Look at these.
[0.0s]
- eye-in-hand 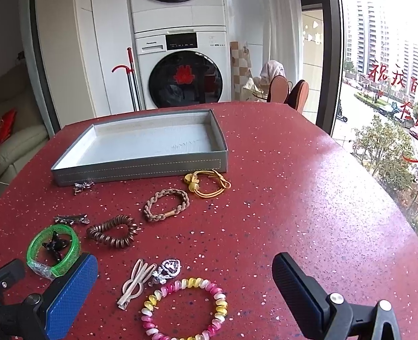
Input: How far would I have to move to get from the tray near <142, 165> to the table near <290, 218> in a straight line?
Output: ~0.212 m
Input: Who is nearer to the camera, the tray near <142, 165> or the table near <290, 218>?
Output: The table
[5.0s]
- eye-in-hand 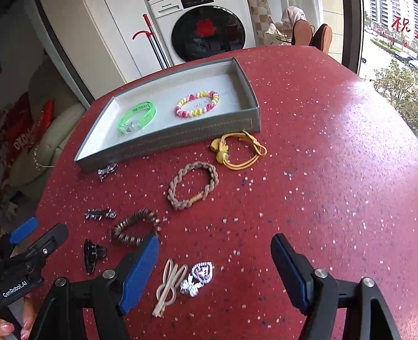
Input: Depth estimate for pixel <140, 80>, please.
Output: ~0.491 m
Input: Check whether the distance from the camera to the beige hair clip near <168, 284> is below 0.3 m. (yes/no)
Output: Yes
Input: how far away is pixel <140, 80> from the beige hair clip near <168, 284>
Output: ~0.549 m
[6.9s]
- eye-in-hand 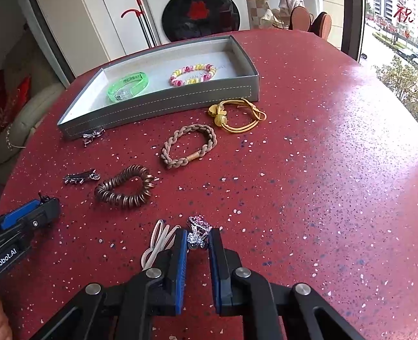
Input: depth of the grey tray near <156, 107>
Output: ~0.231 m
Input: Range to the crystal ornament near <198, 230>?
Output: ~0.131 m
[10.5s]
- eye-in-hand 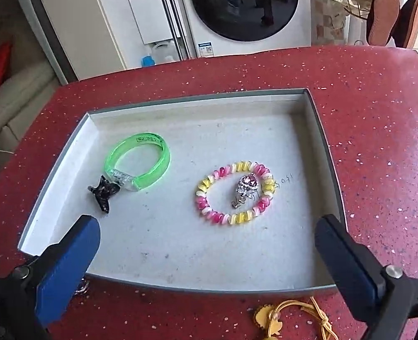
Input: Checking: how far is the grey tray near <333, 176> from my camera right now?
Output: ~0.190 m
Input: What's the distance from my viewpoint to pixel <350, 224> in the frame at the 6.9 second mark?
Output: ~0.125 m
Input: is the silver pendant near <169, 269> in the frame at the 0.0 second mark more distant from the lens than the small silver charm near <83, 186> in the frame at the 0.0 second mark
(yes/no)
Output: No
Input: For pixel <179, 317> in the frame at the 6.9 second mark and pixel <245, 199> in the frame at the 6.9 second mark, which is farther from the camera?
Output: Pixel <245, 199> in the frame at the 6.9 second mark
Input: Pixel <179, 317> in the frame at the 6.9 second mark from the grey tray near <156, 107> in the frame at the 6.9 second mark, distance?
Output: ~0.222 m
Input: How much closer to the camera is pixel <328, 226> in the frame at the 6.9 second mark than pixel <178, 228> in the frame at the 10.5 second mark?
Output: 0.095 m
